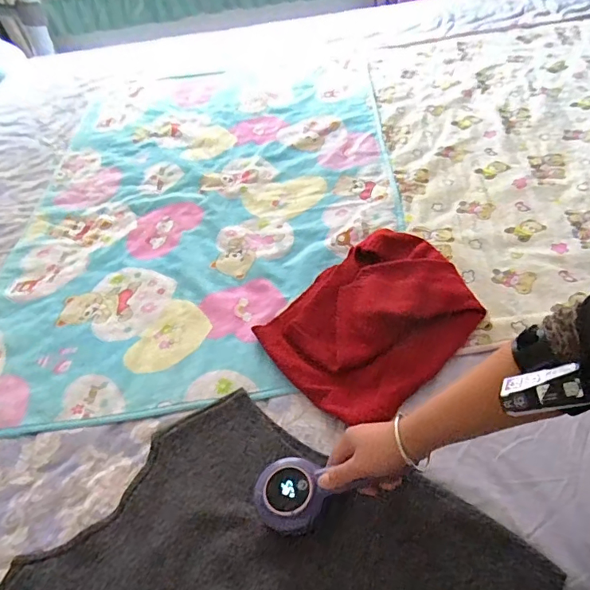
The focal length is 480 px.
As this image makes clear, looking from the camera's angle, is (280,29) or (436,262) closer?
(436,262)

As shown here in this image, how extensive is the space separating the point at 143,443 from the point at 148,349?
0.164m

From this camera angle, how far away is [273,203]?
3.345 ft

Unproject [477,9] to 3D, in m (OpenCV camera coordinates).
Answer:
(0.601, -0.921, 1.559)

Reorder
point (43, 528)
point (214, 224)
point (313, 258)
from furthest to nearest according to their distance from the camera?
point (214, 224)
point (313, 258)
point (43, 528)

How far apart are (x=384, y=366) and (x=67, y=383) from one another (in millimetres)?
470

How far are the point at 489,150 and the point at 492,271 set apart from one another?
393mm

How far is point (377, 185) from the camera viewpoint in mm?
994

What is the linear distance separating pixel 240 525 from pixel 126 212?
0.742 metres

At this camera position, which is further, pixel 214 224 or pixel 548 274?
pixel 214 224

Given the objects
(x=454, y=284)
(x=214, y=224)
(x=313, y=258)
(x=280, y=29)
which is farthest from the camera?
(x=280, y=29)

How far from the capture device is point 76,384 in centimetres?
76.3

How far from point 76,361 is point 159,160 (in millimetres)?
586

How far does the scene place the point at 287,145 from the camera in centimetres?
114.7

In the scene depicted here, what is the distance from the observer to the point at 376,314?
68.7 cm

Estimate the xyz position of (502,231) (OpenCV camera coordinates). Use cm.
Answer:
(38.1, -11.5, 84.0)

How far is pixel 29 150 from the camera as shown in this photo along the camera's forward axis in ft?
4.489

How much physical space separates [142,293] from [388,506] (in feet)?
1.874

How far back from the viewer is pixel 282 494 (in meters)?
0.502

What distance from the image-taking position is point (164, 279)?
0.903m

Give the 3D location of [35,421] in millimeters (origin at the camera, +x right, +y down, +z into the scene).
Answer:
(-356, 182, 734)

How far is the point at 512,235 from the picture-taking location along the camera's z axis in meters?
0.827
